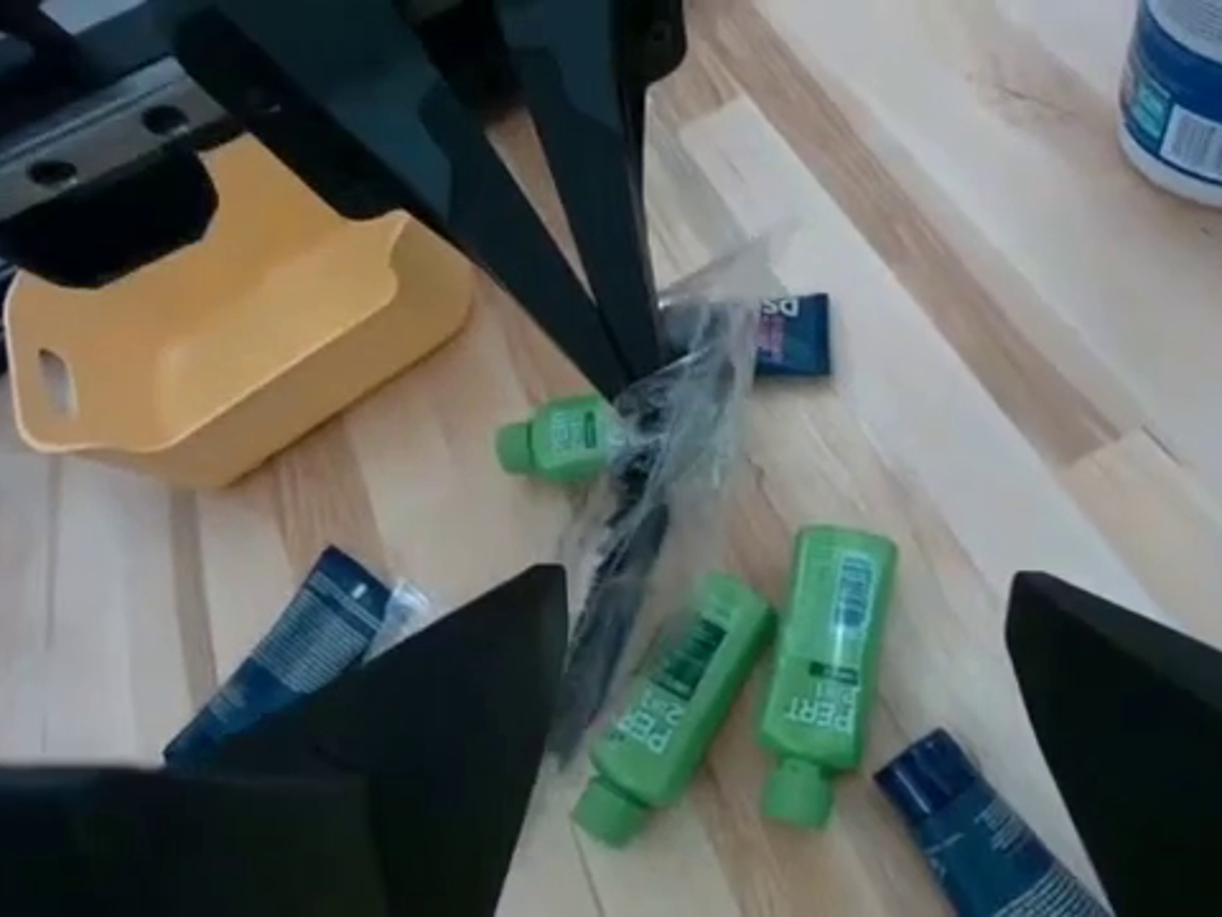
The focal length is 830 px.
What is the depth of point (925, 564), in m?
0.313
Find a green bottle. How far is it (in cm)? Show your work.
Location: (821, 696)
Endpoints: (795, 823), (852, 530)
Apparent size = √((852 - 795)² + (823 - 530)²) = 298 px
Real size ≈ 9.9 cm
Distance = focal length · real size / apparent size = 830 · 9.9 / 298 = 27.6 cm
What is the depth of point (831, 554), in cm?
29.6
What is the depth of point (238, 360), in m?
0.454
